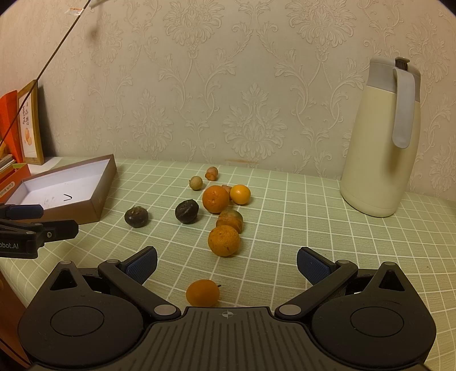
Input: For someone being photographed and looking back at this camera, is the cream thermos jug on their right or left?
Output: left
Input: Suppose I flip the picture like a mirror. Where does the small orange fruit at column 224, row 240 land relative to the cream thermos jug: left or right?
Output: right
